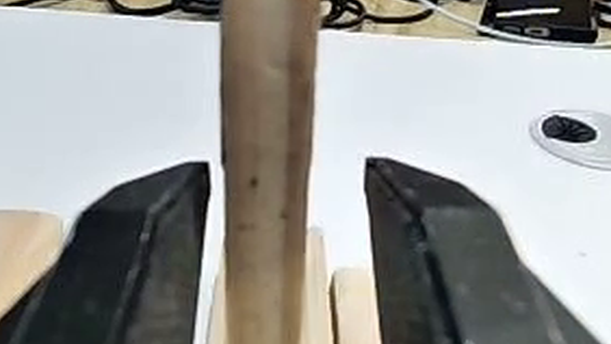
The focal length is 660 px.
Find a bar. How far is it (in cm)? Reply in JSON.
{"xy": [269, 44], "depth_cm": 7.9}
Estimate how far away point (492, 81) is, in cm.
38.9
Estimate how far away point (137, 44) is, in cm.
42.6
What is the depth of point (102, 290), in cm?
6.8
